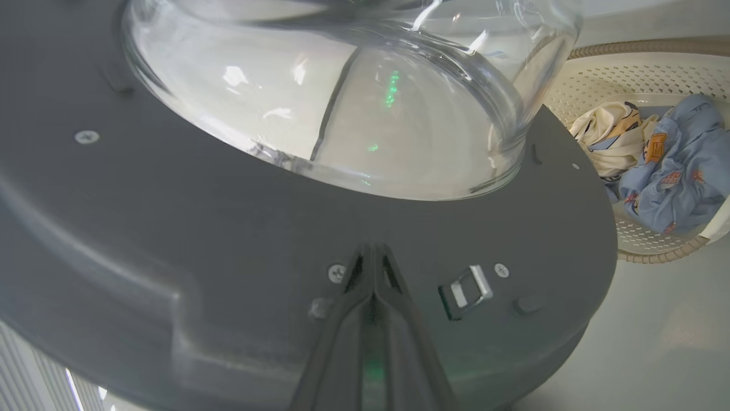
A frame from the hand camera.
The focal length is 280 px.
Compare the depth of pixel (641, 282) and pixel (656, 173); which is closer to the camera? Pretty sure it's pixel (656, 173).
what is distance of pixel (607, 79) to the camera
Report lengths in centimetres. 40.1 cm, roughly.
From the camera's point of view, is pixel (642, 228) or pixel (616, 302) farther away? My answer is pixel (616, 302).
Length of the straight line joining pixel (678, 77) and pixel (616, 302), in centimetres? They're about 32.4 cm apart.
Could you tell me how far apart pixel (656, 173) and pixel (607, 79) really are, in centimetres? 15.5 cm or so.
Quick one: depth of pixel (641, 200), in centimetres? 34.0 cm, roughly.
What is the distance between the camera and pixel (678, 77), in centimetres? Its depth is about 33.1 cm.
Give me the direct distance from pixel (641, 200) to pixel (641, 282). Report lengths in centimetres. It comes to 14.5 cm.
